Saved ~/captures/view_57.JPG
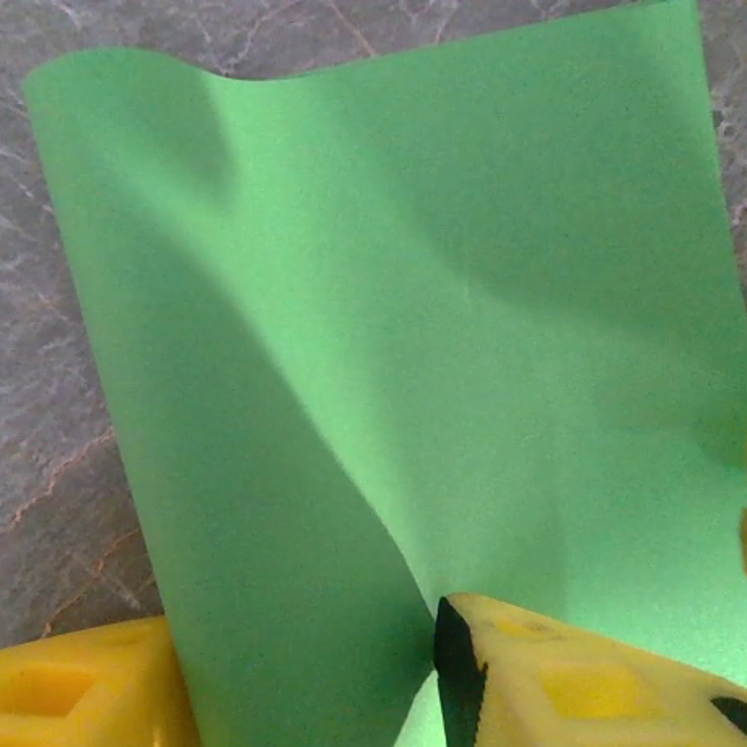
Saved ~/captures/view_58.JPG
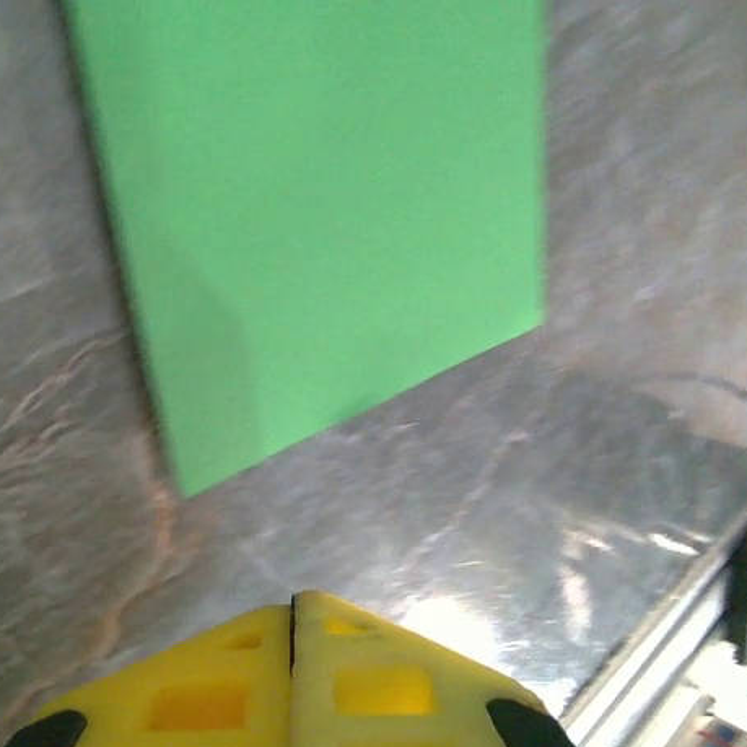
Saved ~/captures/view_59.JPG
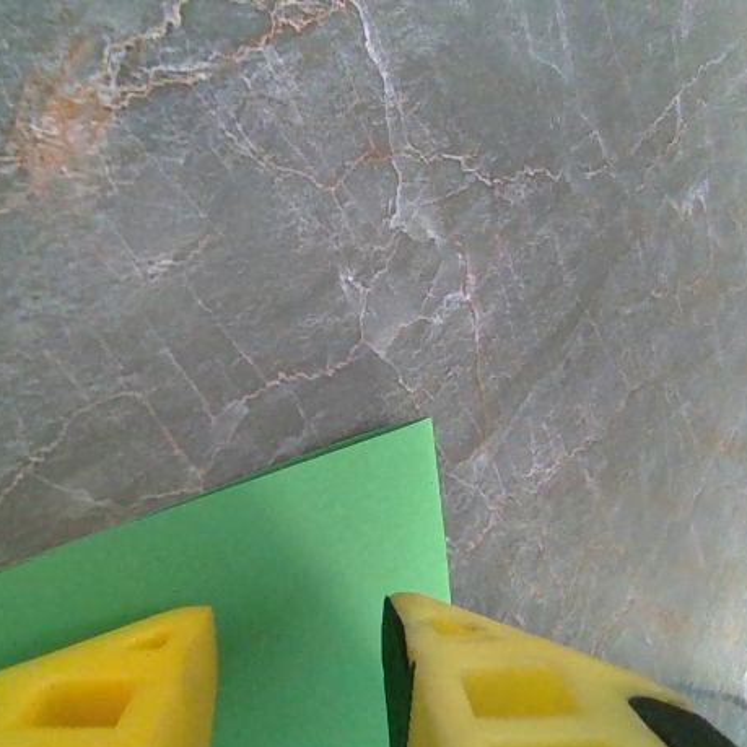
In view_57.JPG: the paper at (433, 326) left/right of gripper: Right.
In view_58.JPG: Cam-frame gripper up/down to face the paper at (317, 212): Up.
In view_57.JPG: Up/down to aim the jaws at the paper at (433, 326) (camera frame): Up.
